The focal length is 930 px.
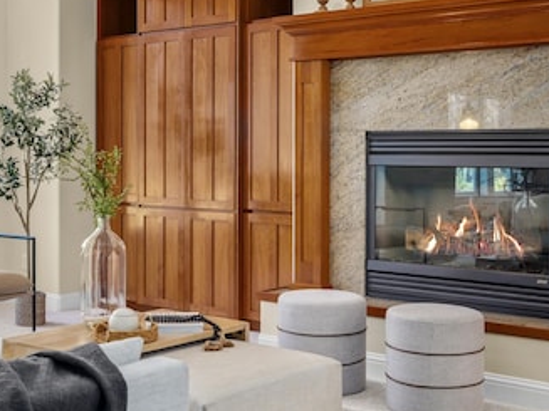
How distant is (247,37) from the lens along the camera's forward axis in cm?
567

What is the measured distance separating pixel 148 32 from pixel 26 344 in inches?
129

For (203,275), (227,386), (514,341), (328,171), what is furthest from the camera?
(203,275)

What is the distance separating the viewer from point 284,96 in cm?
550

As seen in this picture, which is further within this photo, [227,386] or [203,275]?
[203,275]

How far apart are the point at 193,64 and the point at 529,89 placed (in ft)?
7.69

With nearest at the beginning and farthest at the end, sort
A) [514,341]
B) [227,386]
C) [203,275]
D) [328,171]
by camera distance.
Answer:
1. [227,386]
2. [514,341]
3. [328,171]
4. [203,275]

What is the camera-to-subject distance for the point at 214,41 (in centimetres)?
580

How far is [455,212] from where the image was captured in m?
4.75

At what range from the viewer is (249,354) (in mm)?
3508

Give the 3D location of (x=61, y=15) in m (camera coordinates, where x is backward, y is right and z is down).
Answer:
(-6.37, -1.49, -1.32)

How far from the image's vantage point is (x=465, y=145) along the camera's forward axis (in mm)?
4585

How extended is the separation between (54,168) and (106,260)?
2.72m

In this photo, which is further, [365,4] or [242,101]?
[242,101]

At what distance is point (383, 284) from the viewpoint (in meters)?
4.91

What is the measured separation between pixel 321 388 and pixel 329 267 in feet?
5.58

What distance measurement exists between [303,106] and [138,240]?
187 cm

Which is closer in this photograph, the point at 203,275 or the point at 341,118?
the point at 341,118

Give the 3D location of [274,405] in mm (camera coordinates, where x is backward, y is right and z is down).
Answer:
(-3226, -2, 679)

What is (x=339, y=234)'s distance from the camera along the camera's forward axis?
16.6 feet

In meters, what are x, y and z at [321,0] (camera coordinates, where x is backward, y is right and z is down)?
(-4.96, 0.25, -1.10)

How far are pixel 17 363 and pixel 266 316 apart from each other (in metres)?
3.17

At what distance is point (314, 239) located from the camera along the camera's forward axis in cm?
506
